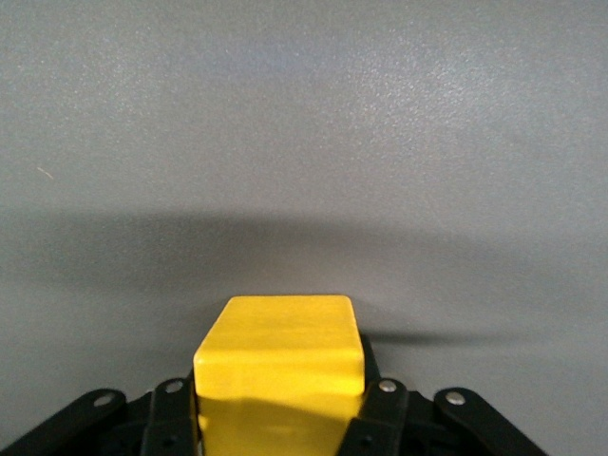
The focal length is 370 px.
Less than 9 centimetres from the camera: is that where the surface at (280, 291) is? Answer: no
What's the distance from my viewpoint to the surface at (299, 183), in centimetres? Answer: 15 centimetres
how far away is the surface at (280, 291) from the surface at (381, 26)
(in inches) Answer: 4 inches
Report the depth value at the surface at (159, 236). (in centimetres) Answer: 15 centimetres
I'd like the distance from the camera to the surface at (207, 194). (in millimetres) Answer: 146 millimetres
